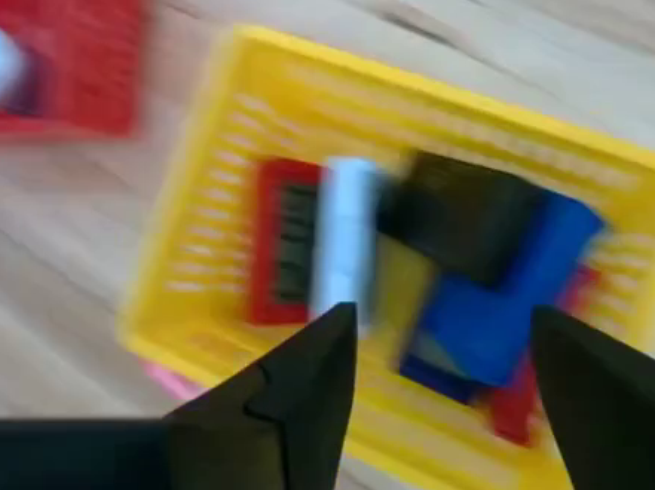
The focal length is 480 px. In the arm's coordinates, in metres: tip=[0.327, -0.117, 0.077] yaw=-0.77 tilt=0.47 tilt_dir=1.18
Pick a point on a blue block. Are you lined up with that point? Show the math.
Blue block: at (477, 318)
Going straight down, the gripper lands at: (460, 310)
Gap right in the picture ≈ 0.006 m
Gap up in the picture ≈ -0.003 m
Picture right, in the arm's axes = (cos(yaw), sin(yaw)) = (cos(-0.77), sin(-0.77)) = (0.718, -0.696)
Picture up, in the arm's axes = (-sin(yaw), cos(yaw)) = (0.696, 0.718)
Move = gap right * picture right + gap up * picture up = 0.006 * (0.718, -0.696) + (-0.003) * (0.696, 0.718) = (0.002, -0.006) m
New position = tip + move = (0.327, -0.117) + (0.002, -0.006) = (0.329, -0.123) m
Distance to move = sqrt(0.002^2 + (-0.006)^2) = 0.006 m
Lined up (within 0.02 m)? 0.006 < 0.02, so yes
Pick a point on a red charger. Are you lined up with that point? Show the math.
Red charger: at (288, 178)
Going straight down, the gripper lands at: (460, 310)
Gap right in the picture ≈ -0.062 m
Gap up in the picture ≈ 0.045 m
Picture right, in the arm's axes = (cos(yaw), sin(yaw)) = (cos(-0.77), sin(-0.77)) = (0.718, -0.696)
Picture up, in the arm's axes = (-sin(yaw), cos(yaw)) = (0.696, 0.718)
Move = gap right * picture right + gap up * picture up = -0.062 * (0.718, -0.696) + 0.045 * (0.696, 0.718) = (-0.013, 0.075) m
New position = tip + move = (0.327, -0.117) + (-0.013, 0.075) = (0.314, -0.042) m
Distance to move = sqrt((-0.013)^2 + 0.075^2) = 0.076 m
Lined up (within 0.02 m)? 0.076 >= 0.02, so no
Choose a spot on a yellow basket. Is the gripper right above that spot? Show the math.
Yellow basket: at (305, 103)
Going straight down, the gripper lands at: (460, 310)
Gap right in the picture ≈ -0.060 m
Gap up in the picture ≈ 0.078 m
Picture right, in the arm's axes = (cos(yaw), sin(yaw)) = (cos(-0.77), sin(-0.77)) = (0.718, -0.696)
Picture up, in the arm's axes = (-sin(yaw), cos(yaw)) = (0.696, 0.718)
Move = gap right * picture right + gap up * picture up = -0.060 * (0.718, -0.696) + 0.078 * (0.696, 0.718) = (0.011, 0.098) m
New position = tip + move = (0.327, -0.117) + (0.011, 0.098) = (0.338, -0.019) m
Distance to move = sqrt(0.011^2 + 0.098^2) = 0.099 m
Lined up (within 0.02 m)? 0.099 >= 0.02, so no
